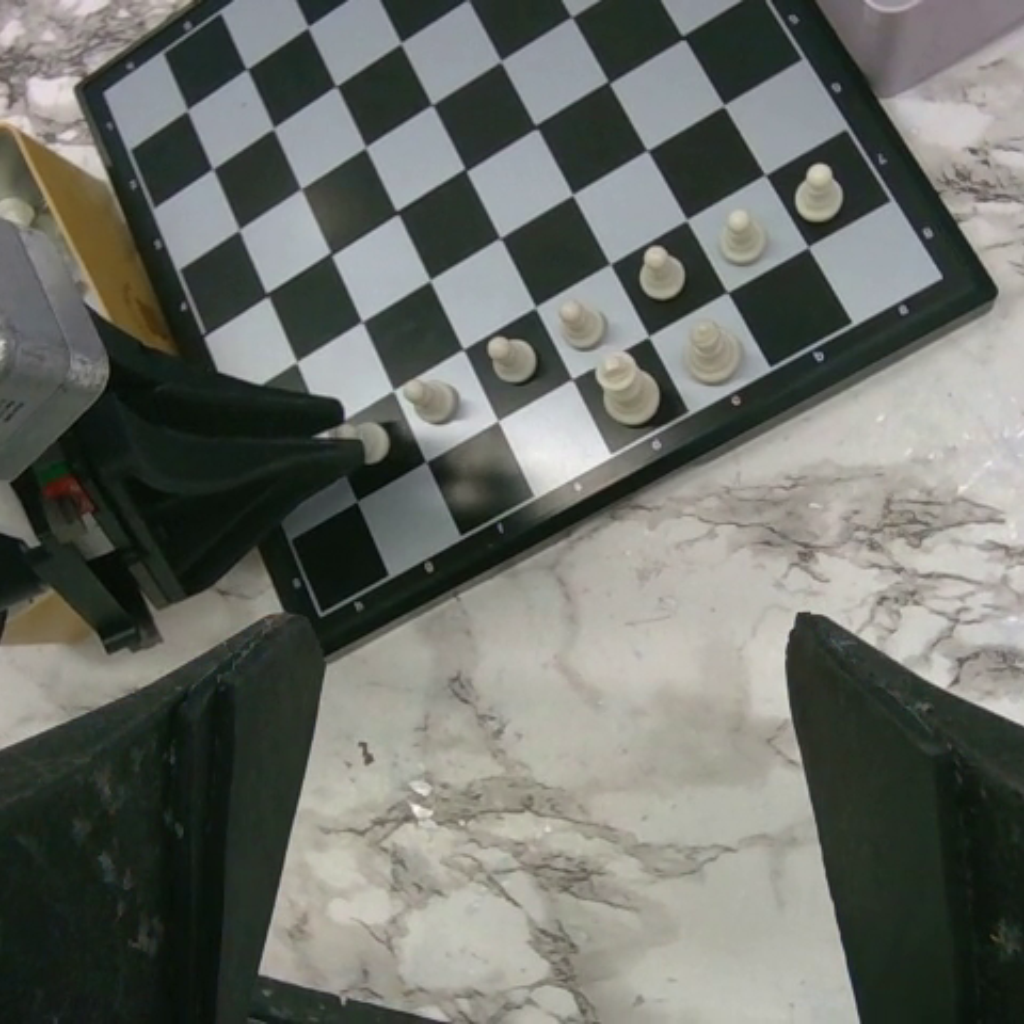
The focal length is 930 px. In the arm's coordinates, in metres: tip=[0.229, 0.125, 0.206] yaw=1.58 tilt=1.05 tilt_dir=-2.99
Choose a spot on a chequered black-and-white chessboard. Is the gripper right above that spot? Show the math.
Chequered black-and-white chessboard: pixel (408, 169)
Spot straight below the gripper: (700, 650)
Error right in the picture ≈ -0.106 m
Error up in the picture ≈ 0.187 m
Picture right, in the arm's axes = (cos(yaw), sin(yaw)) = (cos(1.58), sin(1.58)) = (-0.009, 1.000)
Picture up, in the arm's axes = (-sin(yaw), cos(yaw)) = (-1.000, -0.009)
Move = error right × picture right + error up × picture up = -0.106 × (-0.009, 1.000) + 0.187 × (-1.000, -0.009) = (-0.186, -0.108) m
Target = tip + move = (0.229, 0.125) + (-0.186, -0.108) = (0.043, 0.017) m
Length of the move = √((-0.186)² + (-0.108)²) = 0.215 m
Lined up (within 0.02 m)? 0.215 ≥ 0.02, so no
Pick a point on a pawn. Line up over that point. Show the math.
Pawn: pixel (660, 276)
Spot straight below the gripper: (700, 650)
Error right in the picture ≈ -0.006 m
Error up in the picture ≈ 0.128 m
Picture right, in the arm's axes = (cos(yaw), sin(yaw)) = (cos(1.58), sin(1.58)) = (-0.009, 1.000)
Picture up, in the arm's axes = (-sin(yaw), cos(yaw)) = (-1.000, -0.009)
Move = error right × picture right + error up × picture up = -0.006 × (-0.009, 1.000) + 0.128 × (-1.000, -0.009) = (-0.128, -0.007) m
Target = tip + move = (0.229, 0.125) + (-0.128, -0.007) = (0.101, 0.118) m
Length of the move = √((-0.128)² + (-0.007)²) = 0.128 m
Lined up to begin with (within 0.02 m)? 0.128 ≥ 0.02, so no
